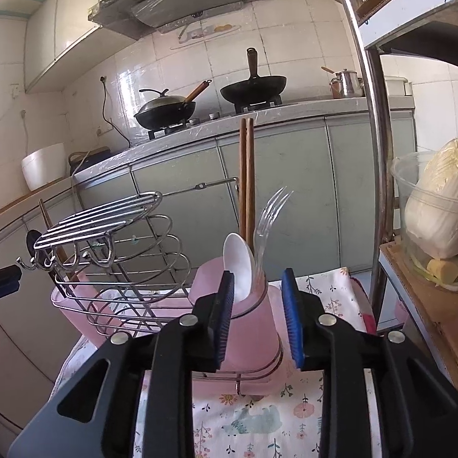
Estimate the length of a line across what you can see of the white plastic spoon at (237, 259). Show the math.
Physical size: about 4.6 cm
Opposite edges: (230, 233), (248, 295)
Size in pixels = sqrt((248 - 230)^2 + (295 - 233)^2) = 65 px
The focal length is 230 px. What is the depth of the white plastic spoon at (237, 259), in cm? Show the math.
Depth = focal length * physical size / size in pixels = 230 * 4.6 / 65 = 16.3 cm
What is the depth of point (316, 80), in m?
1.18
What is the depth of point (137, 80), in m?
1.20
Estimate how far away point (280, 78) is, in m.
0.90
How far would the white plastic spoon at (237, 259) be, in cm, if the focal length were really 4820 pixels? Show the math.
Depth = focal length * physical size / size in pixels = 4820 * 4.6 / 65 = 341.1 cm
